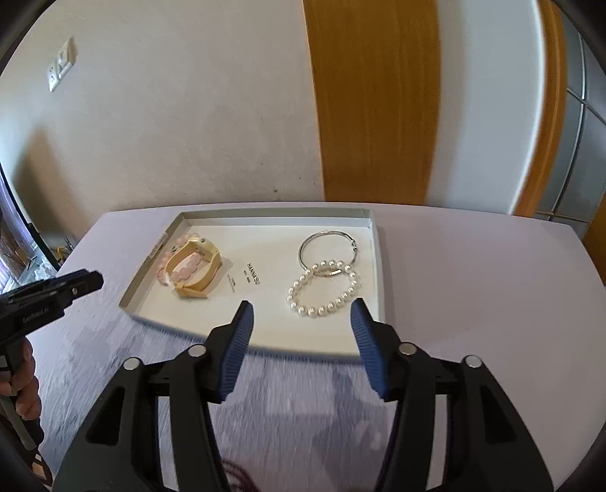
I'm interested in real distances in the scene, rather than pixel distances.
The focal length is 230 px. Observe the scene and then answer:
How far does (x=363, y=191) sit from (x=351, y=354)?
247mm

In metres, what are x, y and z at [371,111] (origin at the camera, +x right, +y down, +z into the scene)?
(0.088, -0.172, 0.253)

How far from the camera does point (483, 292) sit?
0.687 ft

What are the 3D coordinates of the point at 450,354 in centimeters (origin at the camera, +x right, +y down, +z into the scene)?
(14.0, 10.2, 17.3)

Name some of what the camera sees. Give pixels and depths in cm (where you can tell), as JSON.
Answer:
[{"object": "pearl bracelet", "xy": [322, 291]}, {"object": "silver bangle", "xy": [328, 244]}, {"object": "shallow grey tray", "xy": [377, 280], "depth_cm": 22.6}, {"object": "cream watch", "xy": [197, 265], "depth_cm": 29.1}, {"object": "pink bead bracelet", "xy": [164, 261]}]

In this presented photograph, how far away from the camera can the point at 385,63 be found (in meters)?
0.202

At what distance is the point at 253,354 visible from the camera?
202mm

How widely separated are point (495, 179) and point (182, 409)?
448mm

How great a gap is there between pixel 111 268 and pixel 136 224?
122 millimetres

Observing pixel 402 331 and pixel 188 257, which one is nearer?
pixel 402 331

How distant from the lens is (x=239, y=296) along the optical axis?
9.87 inches

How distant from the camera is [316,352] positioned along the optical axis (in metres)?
0.173

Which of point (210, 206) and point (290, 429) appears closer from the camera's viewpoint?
point (290, 429)

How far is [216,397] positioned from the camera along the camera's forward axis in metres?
0.057

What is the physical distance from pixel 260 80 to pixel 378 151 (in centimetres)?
19.0

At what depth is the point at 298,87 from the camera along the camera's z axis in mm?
259

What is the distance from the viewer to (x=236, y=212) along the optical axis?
13.09 inches

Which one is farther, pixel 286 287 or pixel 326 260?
pixel 326 260
